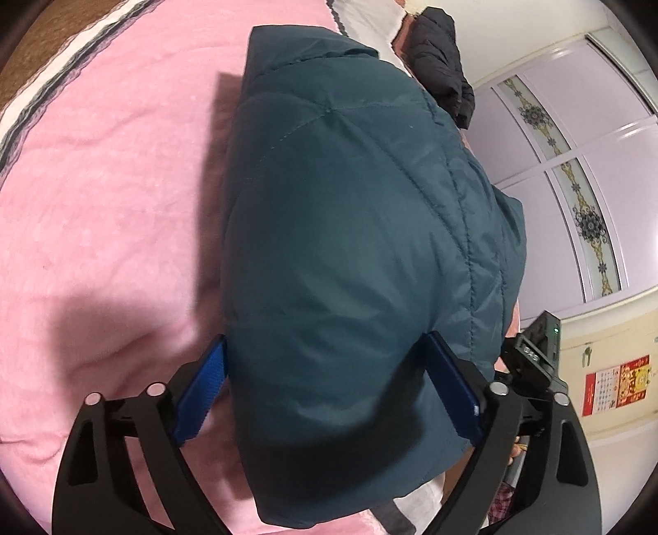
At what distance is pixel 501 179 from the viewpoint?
1.204 m

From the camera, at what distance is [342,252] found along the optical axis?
9.0 centimetres

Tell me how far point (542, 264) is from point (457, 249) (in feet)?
4.680

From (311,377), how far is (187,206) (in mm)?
128

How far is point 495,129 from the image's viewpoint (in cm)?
120.8

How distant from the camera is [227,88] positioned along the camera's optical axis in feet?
0.590

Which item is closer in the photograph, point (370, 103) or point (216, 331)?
point (370, 103)

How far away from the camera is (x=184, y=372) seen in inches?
2.94

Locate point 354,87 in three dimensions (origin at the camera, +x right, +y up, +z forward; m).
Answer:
(0.015, 0.093, 0.105)

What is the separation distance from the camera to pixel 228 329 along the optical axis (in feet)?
0.335

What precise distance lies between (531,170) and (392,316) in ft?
5.364

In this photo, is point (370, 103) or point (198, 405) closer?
point (198, 405)

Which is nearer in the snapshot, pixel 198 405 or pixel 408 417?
pixel 198 405

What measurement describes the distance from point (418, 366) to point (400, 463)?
2.07 inches

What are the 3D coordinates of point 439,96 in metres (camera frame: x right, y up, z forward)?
(0.397, 0.604, 0.664)

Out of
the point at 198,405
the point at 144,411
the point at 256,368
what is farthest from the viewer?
the point at 256,368

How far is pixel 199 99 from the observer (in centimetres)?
15.9

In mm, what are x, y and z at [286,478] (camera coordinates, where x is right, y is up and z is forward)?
(-17, -87, 81)

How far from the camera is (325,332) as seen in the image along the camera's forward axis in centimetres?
8.6

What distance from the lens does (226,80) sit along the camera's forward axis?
7.10 inches

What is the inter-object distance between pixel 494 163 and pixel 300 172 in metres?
1.691

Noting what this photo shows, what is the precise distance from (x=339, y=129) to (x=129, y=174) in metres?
0.131

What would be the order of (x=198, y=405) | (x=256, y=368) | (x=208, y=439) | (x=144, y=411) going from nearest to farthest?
(x=144, y=411) → (x=198, y=405) → (x=256, y=368) → (x=208, y=439)
